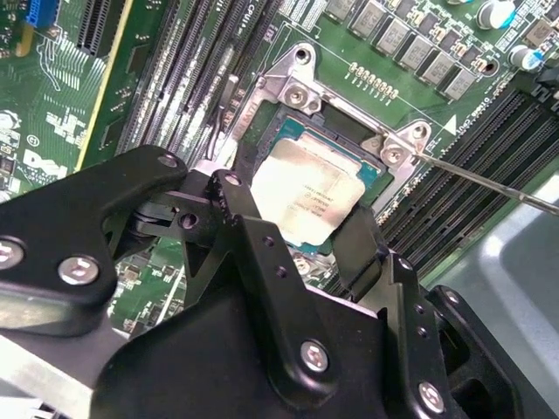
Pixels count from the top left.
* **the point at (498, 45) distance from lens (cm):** 12.4
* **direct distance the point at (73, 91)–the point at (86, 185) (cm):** 7.9
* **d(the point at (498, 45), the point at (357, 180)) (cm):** 7.0
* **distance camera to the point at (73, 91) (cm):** 13.7
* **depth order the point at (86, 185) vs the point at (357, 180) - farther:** point at (357, 180)
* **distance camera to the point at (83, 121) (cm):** 14.4
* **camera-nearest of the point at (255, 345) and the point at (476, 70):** point at (255, 345)
